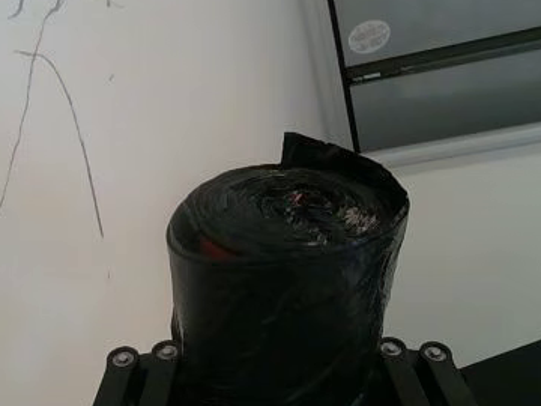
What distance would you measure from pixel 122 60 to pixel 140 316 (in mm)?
177

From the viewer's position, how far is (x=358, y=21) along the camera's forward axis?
869 mm

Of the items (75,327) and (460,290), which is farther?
(460,290)

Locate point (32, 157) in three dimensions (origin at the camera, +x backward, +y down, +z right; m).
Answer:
(-0.320, -0.025, -0.129)

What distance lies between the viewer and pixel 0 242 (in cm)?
28.9

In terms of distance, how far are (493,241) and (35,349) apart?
0.602 m

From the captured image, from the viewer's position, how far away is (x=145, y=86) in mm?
439

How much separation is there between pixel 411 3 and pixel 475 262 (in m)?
0.374

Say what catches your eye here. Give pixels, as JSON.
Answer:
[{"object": "garbage bag", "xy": [287, 275]}]

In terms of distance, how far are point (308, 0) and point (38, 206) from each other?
2.016 ft

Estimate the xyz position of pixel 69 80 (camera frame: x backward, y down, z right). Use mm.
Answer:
(-358, -73, -121)

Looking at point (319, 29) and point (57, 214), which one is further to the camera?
point (319, 29)

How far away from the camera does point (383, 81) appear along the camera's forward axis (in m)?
0.913

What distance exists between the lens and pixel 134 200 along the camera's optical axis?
411mm

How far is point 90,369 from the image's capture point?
0.339 meters

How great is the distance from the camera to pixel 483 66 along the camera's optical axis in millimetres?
888

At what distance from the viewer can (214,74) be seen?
0.560m

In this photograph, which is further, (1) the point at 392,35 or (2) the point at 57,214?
(1) the point at 392,35
